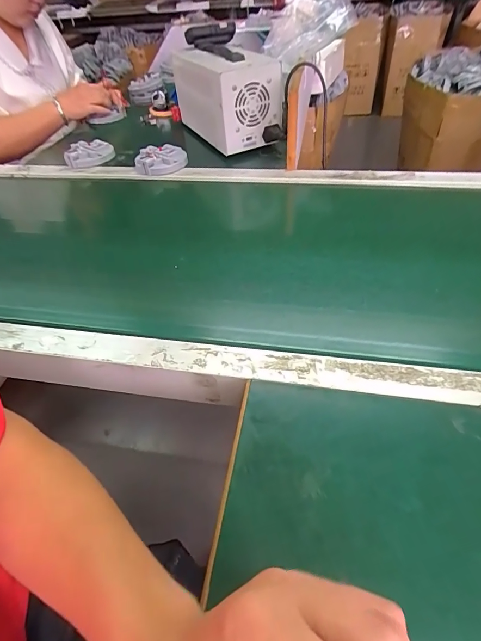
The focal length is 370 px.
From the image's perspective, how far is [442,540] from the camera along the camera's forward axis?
26.4 cm

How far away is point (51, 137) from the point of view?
100.1 centimetres

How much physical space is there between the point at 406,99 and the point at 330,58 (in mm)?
604

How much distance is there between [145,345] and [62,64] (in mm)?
1189

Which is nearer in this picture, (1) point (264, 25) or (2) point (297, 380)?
(2) point (297, 380)

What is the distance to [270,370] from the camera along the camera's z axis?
0.38 meters

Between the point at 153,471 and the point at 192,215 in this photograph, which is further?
the point at 153,471

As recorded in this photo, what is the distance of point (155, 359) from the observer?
39.7cm

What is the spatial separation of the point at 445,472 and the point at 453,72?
6.660 ft

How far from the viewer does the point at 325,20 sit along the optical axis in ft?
2.48

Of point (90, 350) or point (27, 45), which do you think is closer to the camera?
point (90, 350)

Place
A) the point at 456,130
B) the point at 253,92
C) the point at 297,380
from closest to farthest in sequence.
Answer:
1. the point at 297,380
2. the point at 253,92
3. the point at 456,130

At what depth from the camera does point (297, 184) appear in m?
0.70

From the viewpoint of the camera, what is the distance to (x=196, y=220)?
33.07 inches

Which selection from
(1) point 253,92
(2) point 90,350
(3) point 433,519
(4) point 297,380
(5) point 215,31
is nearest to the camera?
(3) point 433,519

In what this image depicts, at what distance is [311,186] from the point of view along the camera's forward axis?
27.43 inches

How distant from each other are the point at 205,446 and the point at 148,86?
1.09 metres

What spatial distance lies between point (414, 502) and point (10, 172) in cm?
93.8

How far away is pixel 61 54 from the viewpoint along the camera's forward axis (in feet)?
3.75

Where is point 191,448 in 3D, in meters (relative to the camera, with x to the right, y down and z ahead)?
(-0.147, 0.387, 1.111)

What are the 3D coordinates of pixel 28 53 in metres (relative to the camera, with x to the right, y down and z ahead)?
(-0.619, -0.780, 1.074)

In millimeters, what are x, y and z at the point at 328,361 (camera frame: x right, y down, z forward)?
(91, 42, 381)

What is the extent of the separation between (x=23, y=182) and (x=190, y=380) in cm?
69.9
